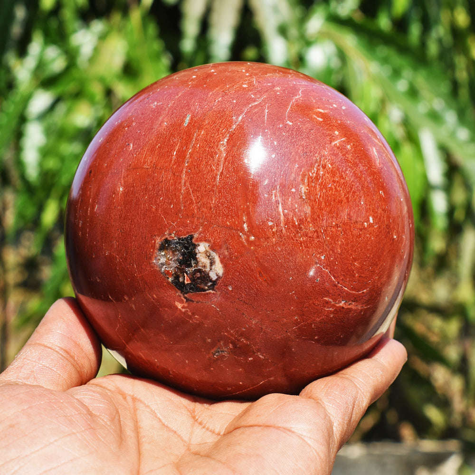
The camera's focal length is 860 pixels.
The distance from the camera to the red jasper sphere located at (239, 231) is 250mm.
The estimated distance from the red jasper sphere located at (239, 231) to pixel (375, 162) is 50mm.
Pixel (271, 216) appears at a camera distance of 249mm.
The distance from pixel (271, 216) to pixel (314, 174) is 18mm.
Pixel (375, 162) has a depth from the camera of 265mm.
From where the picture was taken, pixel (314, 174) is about 253mm away.
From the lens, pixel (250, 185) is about 250mm away.
